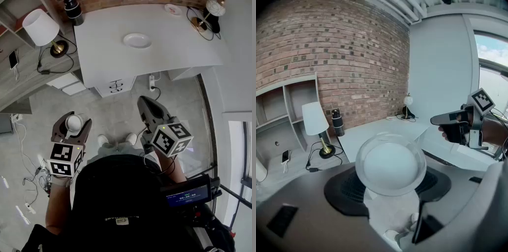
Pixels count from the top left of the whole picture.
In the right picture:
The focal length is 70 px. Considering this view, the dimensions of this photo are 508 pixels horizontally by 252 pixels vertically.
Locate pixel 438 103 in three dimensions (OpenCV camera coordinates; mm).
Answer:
(900, -358, 962)

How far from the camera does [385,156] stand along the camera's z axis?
72 mm

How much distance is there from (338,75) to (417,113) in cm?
131.6

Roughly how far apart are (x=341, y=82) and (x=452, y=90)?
1435 mm

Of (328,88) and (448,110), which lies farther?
(448,110)

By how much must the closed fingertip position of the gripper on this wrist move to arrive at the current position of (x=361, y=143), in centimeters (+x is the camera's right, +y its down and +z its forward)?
(-18.6, 9.6, 48.6)

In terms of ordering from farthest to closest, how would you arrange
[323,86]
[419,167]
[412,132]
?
[412,132]
[323,86]
[419,167]

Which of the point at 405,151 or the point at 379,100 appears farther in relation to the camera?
the point at 379,100

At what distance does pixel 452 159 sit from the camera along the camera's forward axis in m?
0.930

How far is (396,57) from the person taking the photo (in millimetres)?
868

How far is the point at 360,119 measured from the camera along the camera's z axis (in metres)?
0.894

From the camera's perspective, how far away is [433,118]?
0.683 ft

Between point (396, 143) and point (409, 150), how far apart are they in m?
0.016

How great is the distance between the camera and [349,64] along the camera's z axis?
0.580 meters

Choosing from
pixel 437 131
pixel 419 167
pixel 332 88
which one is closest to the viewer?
pixel 419 167

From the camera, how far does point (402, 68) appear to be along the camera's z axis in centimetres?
102.2

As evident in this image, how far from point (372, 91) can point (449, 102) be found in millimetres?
1129

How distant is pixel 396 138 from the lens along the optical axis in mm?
79

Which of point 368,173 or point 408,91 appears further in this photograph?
point 408,91

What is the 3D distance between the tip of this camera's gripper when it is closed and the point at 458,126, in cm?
19.6

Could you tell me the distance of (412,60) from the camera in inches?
40.46

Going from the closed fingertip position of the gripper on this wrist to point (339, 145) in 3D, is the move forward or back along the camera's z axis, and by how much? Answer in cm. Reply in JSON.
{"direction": "forward", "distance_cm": 49.2}

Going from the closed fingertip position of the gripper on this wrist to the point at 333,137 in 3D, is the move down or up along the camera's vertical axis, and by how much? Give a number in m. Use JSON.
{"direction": "down", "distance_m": 0.064}

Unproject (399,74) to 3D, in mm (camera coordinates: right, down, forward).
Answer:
(260, -831, 1029)

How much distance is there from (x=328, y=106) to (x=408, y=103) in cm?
92.5

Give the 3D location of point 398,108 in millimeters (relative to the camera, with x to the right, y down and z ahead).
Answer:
(286, -308, 1296)

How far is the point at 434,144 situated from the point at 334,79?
67.63 inches
